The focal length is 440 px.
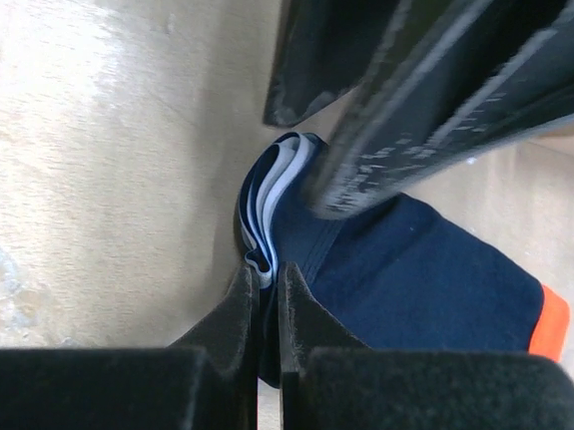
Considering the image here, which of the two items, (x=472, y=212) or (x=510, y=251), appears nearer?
(x=472, y=212)

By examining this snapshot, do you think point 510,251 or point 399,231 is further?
point 510,251

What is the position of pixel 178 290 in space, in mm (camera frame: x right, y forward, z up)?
(-39, 152, -27)

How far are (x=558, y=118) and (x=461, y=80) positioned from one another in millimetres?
30

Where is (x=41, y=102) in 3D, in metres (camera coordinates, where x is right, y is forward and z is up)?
(-0.073, 0.127, 0.034)

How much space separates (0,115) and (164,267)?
0.221 feet

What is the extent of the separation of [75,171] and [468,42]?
0.374 feet

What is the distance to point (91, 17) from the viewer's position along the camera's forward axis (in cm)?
13.4

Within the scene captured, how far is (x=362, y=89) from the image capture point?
104 millimetres

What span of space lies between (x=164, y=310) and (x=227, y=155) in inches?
2.37

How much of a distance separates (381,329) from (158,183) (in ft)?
0.35

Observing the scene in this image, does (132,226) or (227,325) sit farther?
(132,226)

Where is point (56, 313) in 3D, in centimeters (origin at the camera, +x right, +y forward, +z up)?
(-7.2, 13.1, -3.1)

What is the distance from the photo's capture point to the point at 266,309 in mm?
104

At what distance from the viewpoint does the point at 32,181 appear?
0.415 feet

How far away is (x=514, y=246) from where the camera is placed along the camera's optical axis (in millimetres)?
263

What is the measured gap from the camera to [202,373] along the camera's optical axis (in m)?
0.04

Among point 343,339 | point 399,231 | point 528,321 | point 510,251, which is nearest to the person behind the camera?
point 343,339

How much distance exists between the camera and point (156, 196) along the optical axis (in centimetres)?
14.6

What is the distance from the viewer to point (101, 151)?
5.38 inches

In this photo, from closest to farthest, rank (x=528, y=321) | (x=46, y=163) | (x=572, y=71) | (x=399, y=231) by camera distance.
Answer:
(x=572, y=71) < (x=46, y=163) < (x=399, y=231) < (x=528, y=321)

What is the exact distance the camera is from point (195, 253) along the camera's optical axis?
0.15 m
